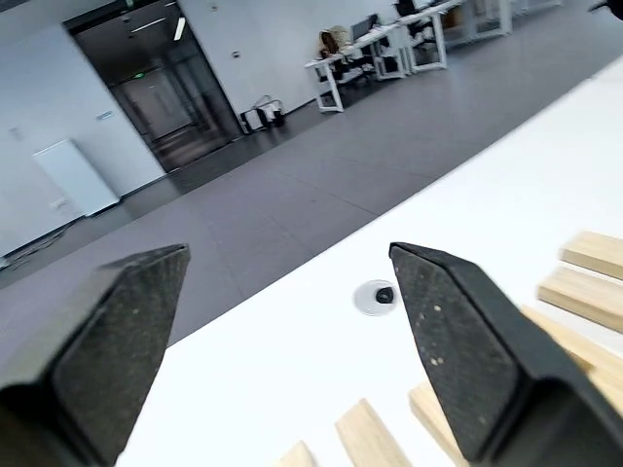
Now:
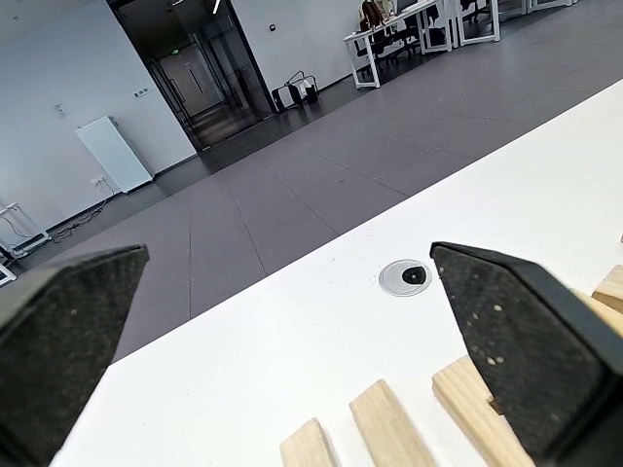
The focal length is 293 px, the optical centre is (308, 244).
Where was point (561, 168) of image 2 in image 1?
[506, 191]
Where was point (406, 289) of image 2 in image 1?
[378, 309]
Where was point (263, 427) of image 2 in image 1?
[251, 457]
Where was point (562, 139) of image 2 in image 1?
[506, 165]
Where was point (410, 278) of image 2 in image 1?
[381, 298]
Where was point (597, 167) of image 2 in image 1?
[536, 190]
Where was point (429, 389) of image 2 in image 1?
[407, 405]
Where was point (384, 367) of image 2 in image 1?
[365, 385]
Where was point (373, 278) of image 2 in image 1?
[348, 298]
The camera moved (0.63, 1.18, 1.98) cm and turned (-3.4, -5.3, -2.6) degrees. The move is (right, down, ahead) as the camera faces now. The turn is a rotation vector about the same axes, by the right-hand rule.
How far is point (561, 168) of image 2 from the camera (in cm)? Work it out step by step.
Same point in image 1: (506, 191)
Lens distortion: small
With the camera's turn undone = (506, 191) rotated by (3.4, 5.3, 2.6) degrees = (554, 179)
Disparity in y = 179 - 168 = 11 px
Pixels from centre = 179 - 244 = -65 px
Depth = (focal length · move down - pixels from centre · move ahead) / disparity = (293 · 1.18 - (-65) · 1.98) / 11 = (345.74 - (-128.7)) / 11 = 474.44 / 11 = 43.1 cm
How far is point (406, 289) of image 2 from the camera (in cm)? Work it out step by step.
Same point in image 1: (378, 309)
Lens distortion: small
With the camera's turn undone = (378, 309) rotated by (3.4, 5.3, 2.6) degrees = (404, 296)
Disparity in y = 296 - 289 = 7 px, too small to triangulate
Depth by eye ≈ 35.5 cm
